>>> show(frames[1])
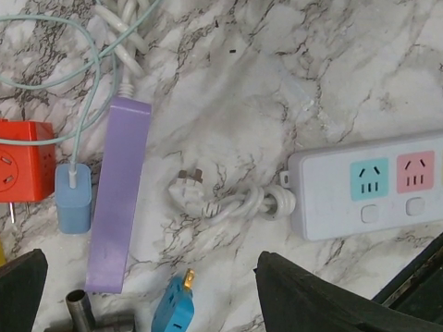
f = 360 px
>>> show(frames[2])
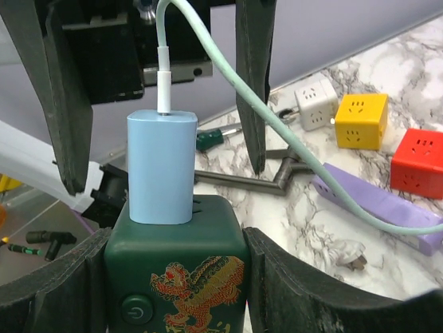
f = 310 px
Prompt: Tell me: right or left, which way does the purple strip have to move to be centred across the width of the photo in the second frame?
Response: left

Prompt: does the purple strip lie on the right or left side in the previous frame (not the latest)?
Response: left

